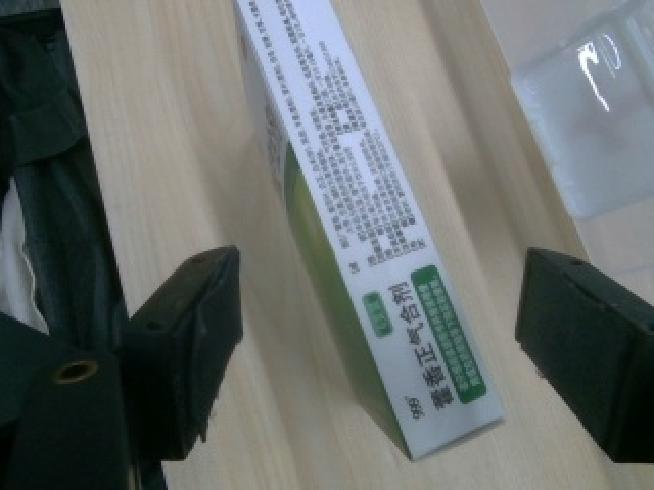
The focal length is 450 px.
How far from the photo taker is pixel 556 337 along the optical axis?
3.39 inches

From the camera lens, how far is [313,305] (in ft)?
0.68

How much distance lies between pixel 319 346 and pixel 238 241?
6.1cm

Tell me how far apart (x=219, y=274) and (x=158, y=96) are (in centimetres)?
16.5

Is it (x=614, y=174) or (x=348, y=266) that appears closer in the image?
(x=348, y=266)

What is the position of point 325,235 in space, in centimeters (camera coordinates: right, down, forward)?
(0.0, -0.3, 12.2)

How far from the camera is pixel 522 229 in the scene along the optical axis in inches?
8.91

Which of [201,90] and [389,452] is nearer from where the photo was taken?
[389,452]

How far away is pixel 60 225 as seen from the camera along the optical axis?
0.29 m

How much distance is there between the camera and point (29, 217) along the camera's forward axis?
0.29m

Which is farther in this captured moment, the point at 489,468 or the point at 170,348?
the point at 489,468

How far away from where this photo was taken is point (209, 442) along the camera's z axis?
0.19 meters

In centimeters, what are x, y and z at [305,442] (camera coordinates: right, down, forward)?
(-0.9, 8.7, 19.5)

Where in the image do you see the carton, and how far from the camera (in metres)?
(366, 233), 0.120 metres

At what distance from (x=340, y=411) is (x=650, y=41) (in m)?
0.18

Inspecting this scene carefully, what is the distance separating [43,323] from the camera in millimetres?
270

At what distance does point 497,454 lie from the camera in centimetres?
20.3

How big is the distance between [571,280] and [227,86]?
0.630 ft
